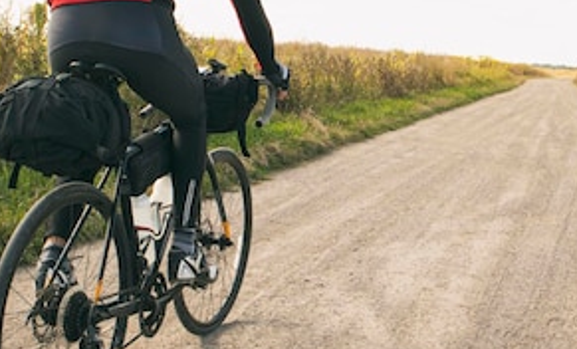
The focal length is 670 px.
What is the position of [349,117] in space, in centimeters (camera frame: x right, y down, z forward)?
(126, -114, 1350)

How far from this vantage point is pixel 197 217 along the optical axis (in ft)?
11.4

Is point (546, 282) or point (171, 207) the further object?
point (546, 282)

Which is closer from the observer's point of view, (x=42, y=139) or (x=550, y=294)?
(x=42, y=139)

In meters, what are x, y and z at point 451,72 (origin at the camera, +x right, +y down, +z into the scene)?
(7.69, -4.83, 30.89)

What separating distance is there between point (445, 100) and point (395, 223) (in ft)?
52.3

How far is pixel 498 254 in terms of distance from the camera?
18.1 feet

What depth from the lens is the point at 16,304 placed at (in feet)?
8.70

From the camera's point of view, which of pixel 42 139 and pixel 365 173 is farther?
pixel 365 173

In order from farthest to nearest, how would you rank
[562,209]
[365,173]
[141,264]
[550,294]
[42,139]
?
[365,173]
[562,209]
[550,294]
[141,264]
[42,139]

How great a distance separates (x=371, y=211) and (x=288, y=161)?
265 centimetres

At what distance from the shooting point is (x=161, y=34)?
286cm

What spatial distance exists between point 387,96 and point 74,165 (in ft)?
57.7

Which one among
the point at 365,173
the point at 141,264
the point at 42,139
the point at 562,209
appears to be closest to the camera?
the point at 42,139

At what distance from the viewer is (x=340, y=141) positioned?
36.8 feet

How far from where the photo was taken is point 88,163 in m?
2.83

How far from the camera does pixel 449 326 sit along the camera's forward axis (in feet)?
13.3

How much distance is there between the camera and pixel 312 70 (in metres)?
15.6

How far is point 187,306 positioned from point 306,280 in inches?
46.8

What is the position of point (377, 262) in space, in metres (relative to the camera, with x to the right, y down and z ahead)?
(0.70, 0.69, 5.23)

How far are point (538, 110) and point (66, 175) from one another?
20861 mm

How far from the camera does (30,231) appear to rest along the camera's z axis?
2.61m

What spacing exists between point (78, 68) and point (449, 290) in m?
2.97
